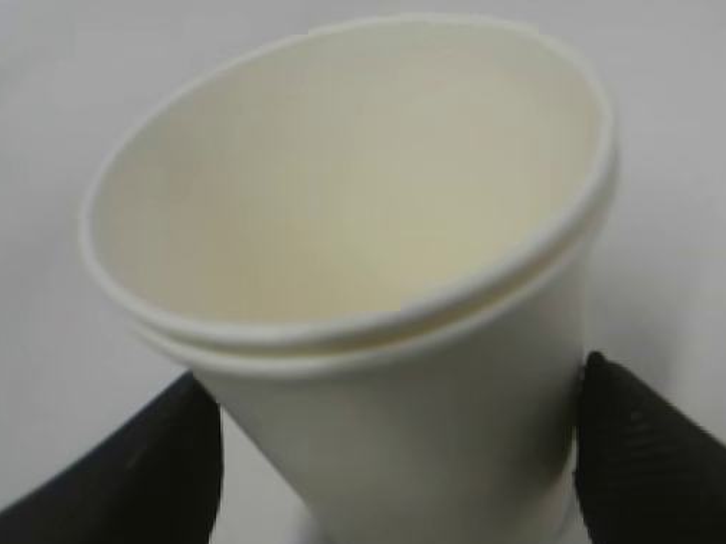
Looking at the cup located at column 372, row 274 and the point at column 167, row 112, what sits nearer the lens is the point at column 167, row 112.
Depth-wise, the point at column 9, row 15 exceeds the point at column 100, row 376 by twenty-eight centimetres.
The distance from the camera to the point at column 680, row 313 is seventeen centimetres.
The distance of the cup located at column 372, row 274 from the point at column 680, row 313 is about eight centimetres.
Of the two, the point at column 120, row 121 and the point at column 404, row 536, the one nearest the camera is the point at column 404, row 536.
